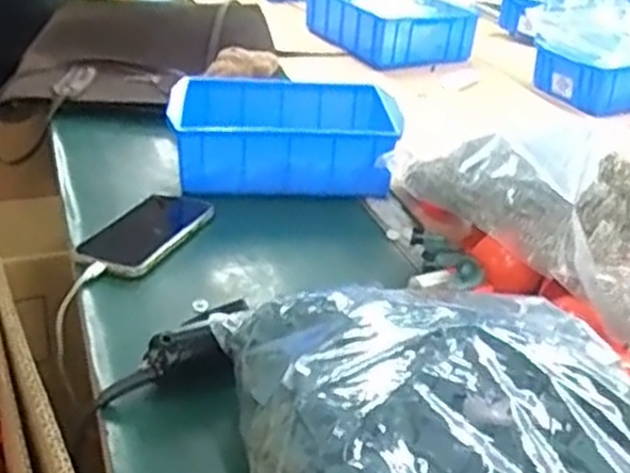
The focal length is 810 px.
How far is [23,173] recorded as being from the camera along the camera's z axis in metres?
1.172

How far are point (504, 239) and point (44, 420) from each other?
44.2 centimetres

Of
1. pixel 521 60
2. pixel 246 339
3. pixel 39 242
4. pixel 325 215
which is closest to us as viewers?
pixel 246 339

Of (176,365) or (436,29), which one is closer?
(176,365)

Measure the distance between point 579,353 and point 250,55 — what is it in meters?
0.713

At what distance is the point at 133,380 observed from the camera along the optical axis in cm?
57.0

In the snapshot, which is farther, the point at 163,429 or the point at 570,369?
the point at 163,429

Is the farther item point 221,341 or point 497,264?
point 497,264

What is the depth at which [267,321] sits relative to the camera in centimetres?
55.6

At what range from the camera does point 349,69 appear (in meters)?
1.349

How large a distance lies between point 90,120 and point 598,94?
732 mm

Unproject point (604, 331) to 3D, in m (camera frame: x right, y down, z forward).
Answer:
(0.221, 0.073, 0.618)

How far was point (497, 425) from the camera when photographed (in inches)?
16.65

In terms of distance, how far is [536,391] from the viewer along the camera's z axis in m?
0.442

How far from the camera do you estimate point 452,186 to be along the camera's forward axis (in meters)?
0.730

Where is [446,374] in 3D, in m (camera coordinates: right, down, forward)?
(0.071, 0.075, 0.439)

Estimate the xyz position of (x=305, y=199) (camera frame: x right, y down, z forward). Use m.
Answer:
(-0.010, -0.040, 0.882)

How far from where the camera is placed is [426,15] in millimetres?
1326

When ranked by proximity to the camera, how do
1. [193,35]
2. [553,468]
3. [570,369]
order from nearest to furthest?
1. [553,468]
2. [570,369]
3. [193,35]

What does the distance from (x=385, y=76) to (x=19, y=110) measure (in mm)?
584

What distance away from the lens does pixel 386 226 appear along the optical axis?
81.5 centimetres

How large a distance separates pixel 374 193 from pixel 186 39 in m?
0.431

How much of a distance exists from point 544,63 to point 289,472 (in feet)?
3.342
